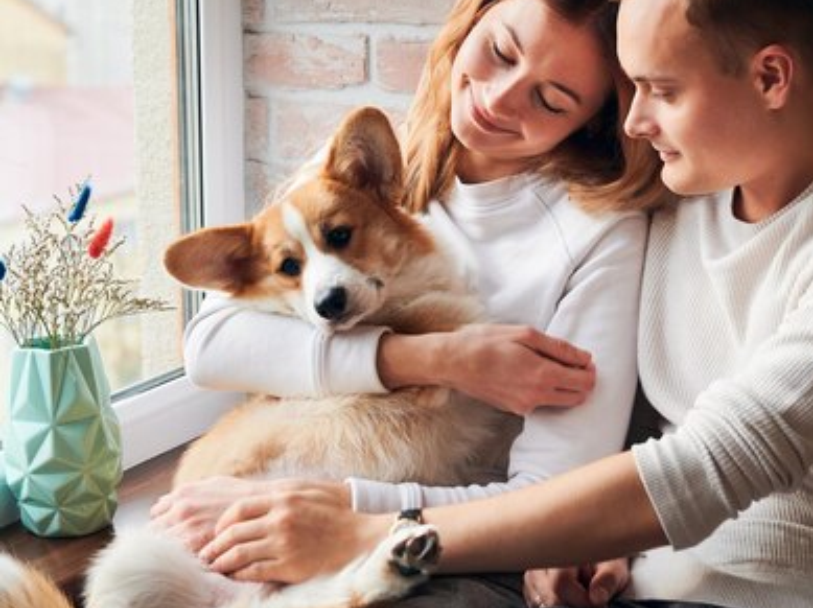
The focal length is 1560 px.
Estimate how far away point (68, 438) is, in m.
1.97
